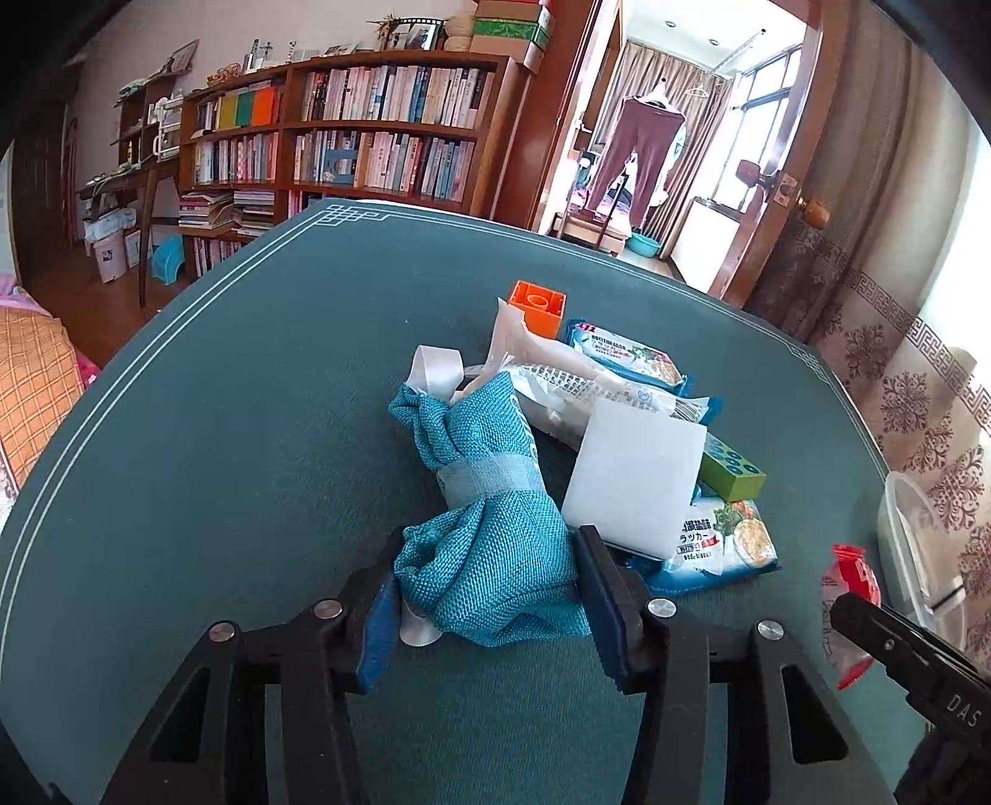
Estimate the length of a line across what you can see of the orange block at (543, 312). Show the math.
Physical size ≈ 3.2 cm
Edges: (508, 301), (562, 318)
Apparent size = √((562 − 508)² + (318 − 301)²) = 57 px
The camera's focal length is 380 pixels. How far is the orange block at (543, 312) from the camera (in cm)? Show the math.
Distance = focal length × physical size / apparent size = 380 × 3.2 / 57 = 21.3 cm
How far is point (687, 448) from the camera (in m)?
0.125
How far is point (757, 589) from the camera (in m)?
0.160
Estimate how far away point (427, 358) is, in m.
0.135
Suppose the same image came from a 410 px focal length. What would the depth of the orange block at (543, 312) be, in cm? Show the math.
Distance = focal length × physical size / apparent size = 410 × 3.2 / 57 = 23.0 cm
